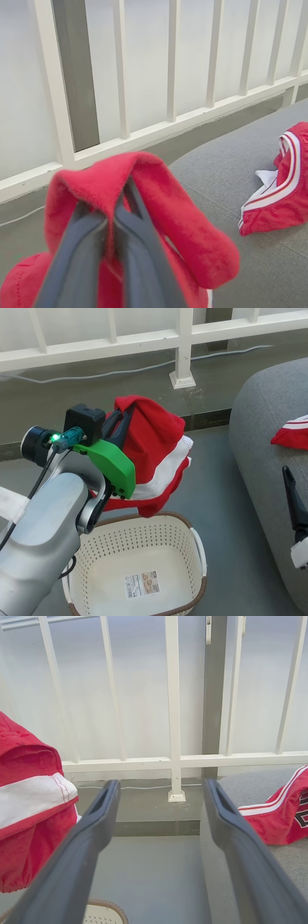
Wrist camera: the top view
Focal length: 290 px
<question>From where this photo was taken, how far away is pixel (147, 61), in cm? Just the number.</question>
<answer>107.9</answer>
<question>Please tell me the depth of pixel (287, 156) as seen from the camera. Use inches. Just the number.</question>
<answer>18.9</answer>
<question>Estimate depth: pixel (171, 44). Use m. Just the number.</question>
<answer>0.864</answer>
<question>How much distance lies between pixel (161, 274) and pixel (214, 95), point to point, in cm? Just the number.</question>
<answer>103.0</answer>
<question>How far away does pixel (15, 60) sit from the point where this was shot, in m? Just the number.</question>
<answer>0.794</answer>
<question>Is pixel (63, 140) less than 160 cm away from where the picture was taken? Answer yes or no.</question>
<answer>Yes.</answer>
